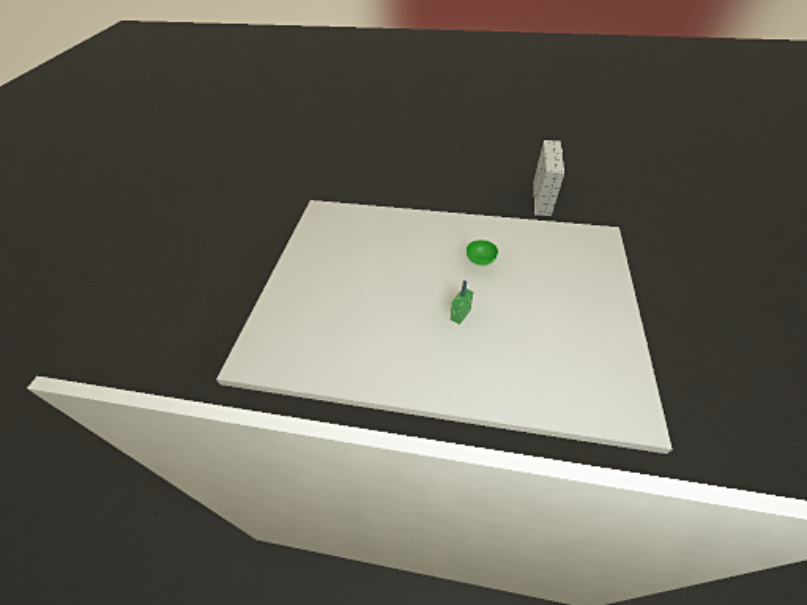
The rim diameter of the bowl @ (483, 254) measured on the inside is 9.2 centimetres.
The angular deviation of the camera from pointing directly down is 40°.
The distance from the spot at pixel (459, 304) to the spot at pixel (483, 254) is 28.9 centimetres.
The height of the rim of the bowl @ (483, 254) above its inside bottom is 3.7 centimetres.
